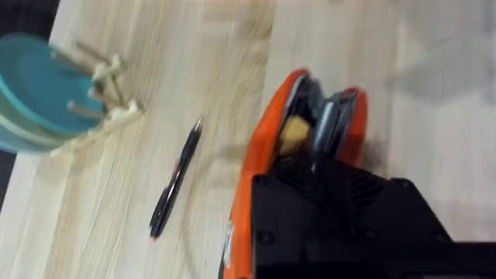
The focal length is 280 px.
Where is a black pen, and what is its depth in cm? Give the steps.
Pixel: (169, 194)
Edges: (152, 237), (199, 118)
Size in pixels = √((199 − 152)² + (237 − 118)²) = 128 px
True size ≈ 14.1 cm
Depth = focal length × true size / size in pixels = 280 × 14.1 / 128 = 30.8 cm
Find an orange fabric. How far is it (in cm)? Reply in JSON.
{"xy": [257, 157], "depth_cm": 19.7}
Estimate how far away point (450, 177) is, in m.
0.267
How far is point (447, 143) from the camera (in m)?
0.273
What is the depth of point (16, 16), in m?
1.596
